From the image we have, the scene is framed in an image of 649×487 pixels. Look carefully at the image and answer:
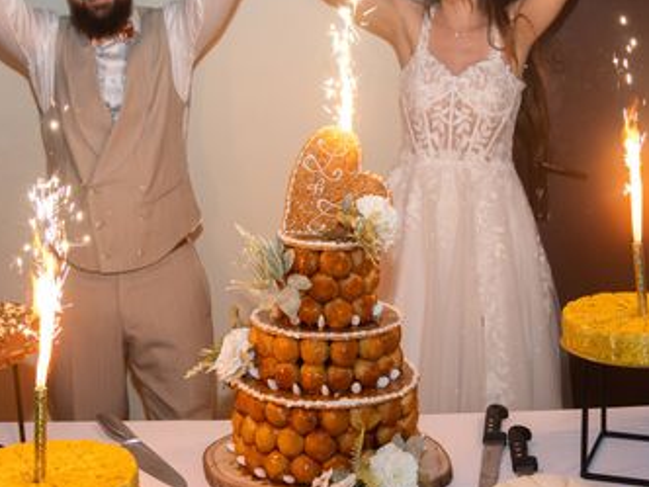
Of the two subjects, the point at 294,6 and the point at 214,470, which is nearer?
the point at 214,470

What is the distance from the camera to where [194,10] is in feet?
11.0

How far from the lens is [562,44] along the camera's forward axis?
3627 millimetres

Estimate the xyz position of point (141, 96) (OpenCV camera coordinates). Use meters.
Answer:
(-0.55, -0.44, 3.28)

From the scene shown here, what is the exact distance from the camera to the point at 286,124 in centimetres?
373

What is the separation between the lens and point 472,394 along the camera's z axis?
3240 millimetres

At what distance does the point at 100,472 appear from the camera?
147 centimetres

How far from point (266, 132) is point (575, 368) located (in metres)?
1.33

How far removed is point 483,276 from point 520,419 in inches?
46.4

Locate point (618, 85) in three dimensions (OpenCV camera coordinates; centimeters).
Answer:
(98, -53, 365)

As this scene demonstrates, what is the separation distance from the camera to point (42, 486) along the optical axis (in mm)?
1424

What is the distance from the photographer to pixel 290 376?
5.58ft

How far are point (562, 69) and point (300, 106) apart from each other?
888 millimetres

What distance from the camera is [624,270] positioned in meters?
3.73

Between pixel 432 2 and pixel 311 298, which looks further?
pixel 432 2

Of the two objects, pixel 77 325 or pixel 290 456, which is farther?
pixel 77 325

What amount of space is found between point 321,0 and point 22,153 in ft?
3.72

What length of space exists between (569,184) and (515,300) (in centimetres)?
63

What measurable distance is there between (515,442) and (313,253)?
50 cm

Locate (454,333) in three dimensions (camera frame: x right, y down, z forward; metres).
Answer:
(0.38, 0.26, 3.25)

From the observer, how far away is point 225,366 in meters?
1.77
